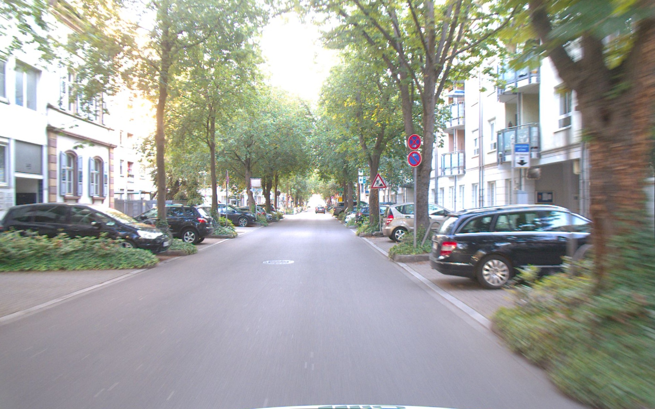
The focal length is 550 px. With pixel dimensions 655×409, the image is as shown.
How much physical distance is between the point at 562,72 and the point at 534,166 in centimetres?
1797

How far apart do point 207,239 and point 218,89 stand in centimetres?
630

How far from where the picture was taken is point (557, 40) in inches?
222

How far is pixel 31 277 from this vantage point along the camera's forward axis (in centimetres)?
1144

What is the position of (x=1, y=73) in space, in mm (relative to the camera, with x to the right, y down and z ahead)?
(-11711, -4317, 19490)

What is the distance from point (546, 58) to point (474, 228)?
15.7 ft

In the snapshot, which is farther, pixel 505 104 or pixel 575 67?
pixel 505 104

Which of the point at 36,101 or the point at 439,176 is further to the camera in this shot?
the point at 439,176

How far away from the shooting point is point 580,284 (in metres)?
5.90

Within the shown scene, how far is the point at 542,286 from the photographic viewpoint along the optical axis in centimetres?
597

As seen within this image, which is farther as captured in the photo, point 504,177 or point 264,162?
point 264,162

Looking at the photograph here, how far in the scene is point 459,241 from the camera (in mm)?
10272

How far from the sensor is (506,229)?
10.2 m

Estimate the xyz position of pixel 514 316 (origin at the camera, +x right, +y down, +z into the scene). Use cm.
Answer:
(209, 127, 635)

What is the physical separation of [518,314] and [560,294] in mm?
736

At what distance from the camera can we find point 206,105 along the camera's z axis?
25.0 meters

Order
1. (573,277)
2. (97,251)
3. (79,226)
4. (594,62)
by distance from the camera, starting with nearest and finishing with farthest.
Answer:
(594,62) < (573,277) < (97,251) < (79,226)

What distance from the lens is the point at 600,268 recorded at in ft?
17.2

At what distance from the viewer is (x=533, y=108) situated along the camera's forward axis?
2340 centimetres

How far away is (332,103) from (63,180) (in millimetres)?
12030

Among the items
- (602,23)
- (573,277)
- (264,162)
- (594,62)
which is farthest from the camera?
(264,162)

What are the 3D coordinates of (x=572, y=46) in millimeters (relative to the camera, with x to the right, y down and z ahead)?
(2430, -1492, 5573)

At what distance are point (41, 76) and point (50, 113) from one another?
141 cm
